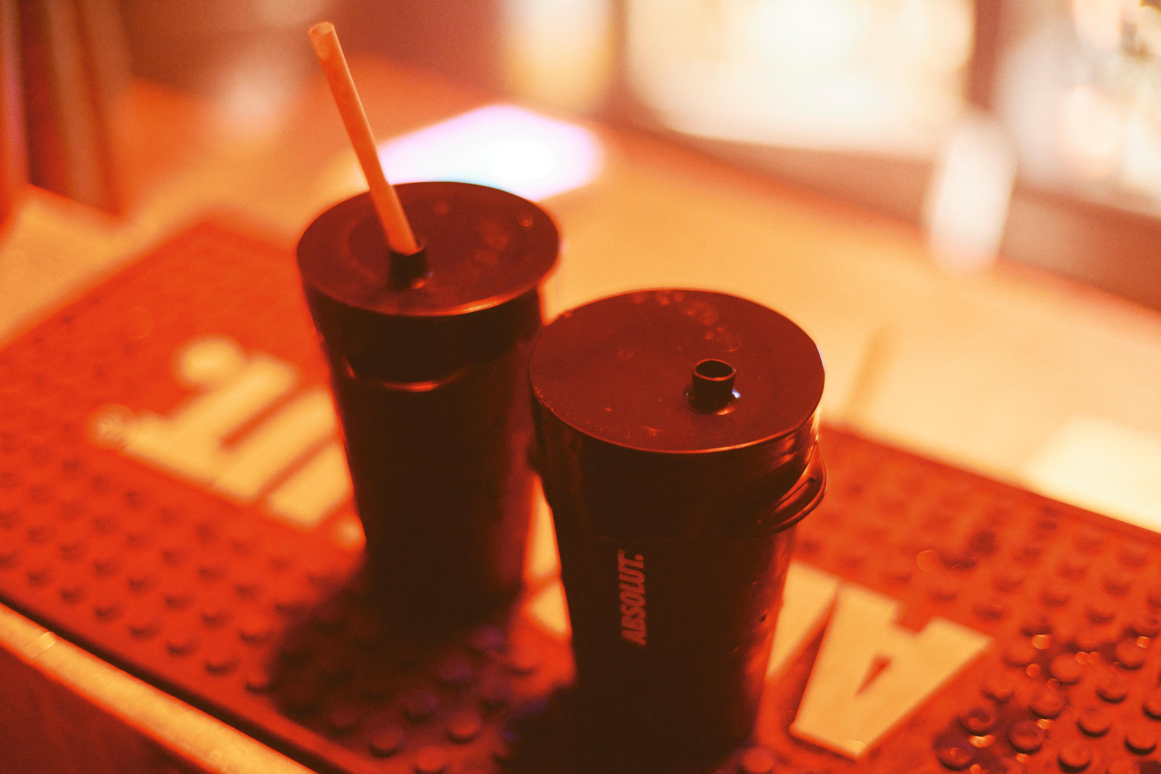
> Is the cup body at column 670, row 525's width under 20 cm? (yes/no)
yes
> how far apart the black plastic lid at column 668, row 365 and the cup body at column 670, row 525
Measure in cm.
Approximately 5.5 cm.
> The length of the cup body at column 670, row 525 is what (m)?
0.151 m, roughly.
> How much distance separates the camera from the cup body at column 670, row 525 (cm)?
Its depth is about 46.3 cm.
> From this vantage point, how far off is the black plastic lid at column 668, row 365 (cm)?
The black plastic lid at column 668, row 365 sits about 48.3 cm away.
